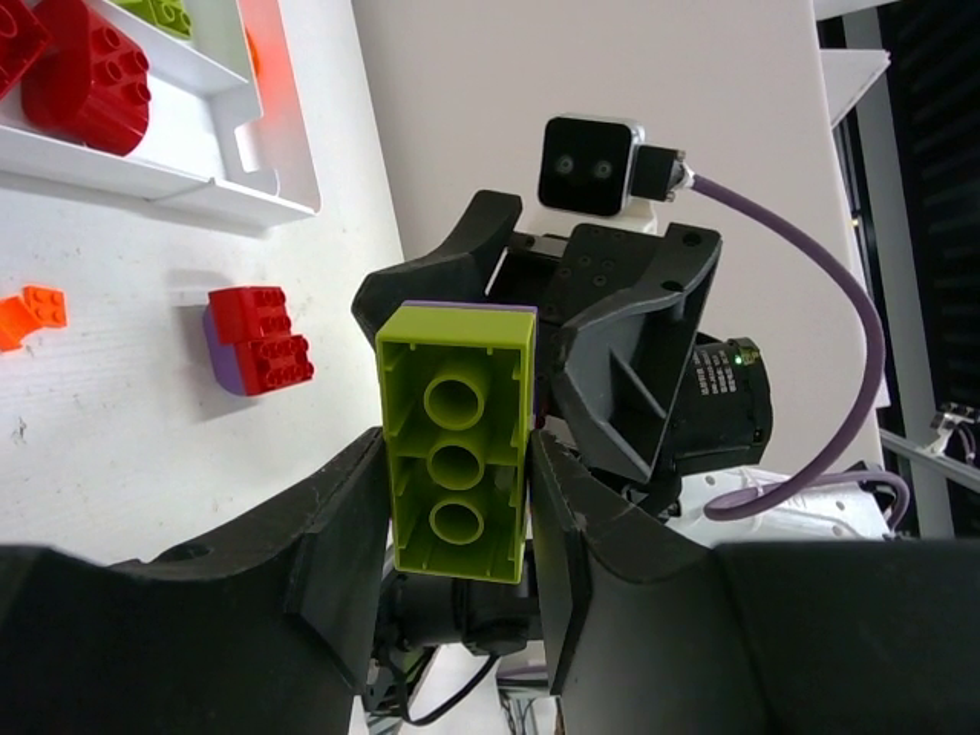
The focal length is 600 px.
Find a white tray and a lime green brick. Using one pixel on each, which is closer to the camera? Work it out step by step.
White tray: at (222, 160), depth ≈ 40.0 cm
Lime green brick: at (454, 363), depth ≈ 13.4 cm
Depths: 13.4 < 40.0
Answer: lime green brick
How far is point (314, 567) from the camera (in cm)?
7.6
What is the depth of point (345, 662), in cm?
9.1
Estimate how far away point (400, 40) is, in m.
0.78
